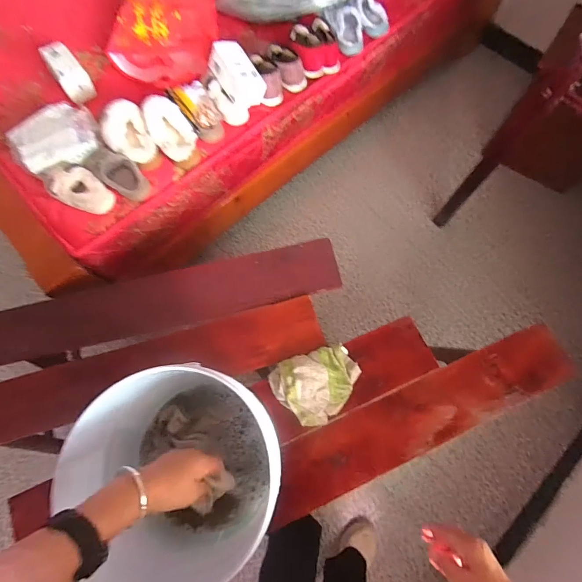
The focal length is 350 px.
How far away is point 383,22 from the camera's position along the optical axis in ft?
4.120

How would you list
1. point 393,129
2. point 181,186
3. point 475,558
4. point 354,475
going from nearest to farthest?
point 475,558 → point 354,475 → point 181,186 → point 393,129

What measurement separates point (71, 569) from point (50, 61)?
133.7 cm

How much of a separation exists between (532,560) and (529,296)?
3.090 ft

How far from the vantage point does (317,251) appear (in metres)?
0.918

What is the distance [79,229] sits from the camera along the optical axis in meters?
1.020

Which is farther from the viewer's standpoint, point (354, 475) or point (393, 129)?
point (393, 129)

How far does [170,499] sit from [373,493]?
1043mm

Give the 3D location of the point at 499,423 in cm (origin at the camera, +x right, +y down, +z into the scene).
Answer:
(77.6, 49.3, 128.6)

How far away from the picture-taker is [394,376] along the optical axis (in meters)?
0.833

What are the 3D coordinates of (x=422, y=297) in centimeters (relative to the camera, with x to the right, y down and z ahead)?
(54.8, 2.8, 144.3)

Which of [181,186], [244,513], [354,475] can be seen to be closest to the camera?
[244,513]

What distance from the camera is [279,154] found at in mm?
1314

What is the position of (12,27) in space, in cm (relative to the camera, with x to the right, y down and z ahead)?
(-101.7, -96.2, 126.3)

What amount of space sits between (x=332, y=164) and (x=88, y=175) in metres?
1.064

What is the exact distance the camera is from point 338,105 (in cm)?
134.0

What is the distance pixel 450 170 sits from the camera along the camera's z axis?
5.320 ft

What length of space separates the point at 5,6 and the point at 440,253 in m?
1.961

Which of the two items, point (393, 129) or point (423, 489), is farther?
point (393, 129)

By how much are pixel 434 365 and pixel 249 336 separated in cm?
46.6

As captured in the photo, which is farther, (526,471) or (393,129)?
(393,129)

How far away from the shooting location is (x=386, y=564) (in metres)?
1.163

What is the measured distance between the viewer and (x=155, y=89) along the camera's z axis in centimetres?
109.8
